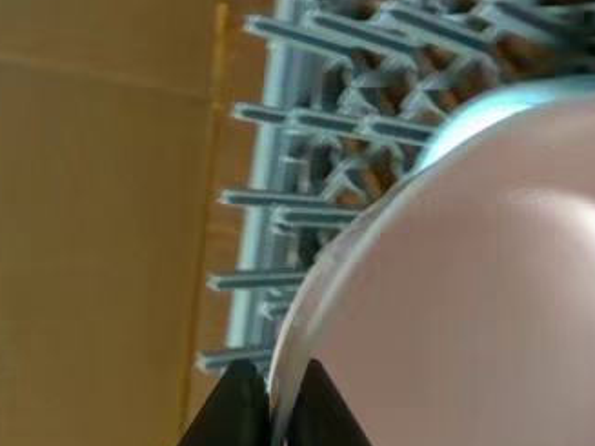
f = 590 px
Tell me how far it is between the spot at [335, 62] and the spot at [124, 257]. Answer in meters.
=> 0.245 meters
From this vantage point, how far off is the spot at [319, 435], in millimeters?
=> 69 millimeters
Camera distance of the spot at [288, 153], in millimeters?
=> 433 millimeters
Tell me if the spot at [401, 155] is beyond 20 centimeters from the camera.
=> yes
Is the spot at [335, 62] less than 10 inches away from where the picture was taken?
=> no
